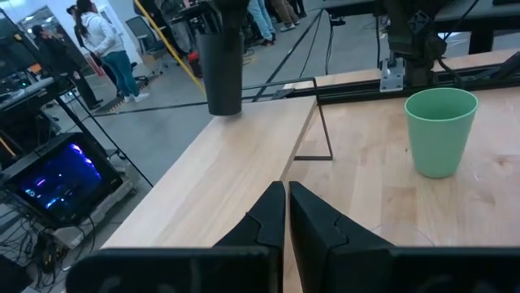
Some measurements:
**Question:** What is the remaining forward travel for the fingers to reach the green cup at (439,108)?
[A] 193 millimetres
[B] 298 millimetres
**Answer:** B

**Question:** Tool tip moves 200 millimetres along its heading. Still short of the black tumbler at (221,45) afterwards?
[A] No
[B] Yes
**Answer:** B

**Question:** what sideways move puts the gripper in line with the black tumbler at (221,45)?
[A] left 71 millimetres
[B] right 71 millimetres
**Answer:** A

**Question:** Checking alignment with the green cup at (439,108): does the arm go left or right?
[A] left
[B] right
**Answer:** B

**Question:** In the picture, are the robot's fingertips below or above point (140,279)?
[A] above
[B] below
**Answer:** A

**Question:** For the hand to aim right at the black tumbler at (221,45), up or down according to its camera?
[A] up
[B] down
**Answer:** A

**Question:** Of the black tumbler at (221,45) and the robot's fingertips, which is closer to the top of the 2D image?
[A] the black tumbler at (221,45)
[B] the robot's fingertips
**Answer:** A

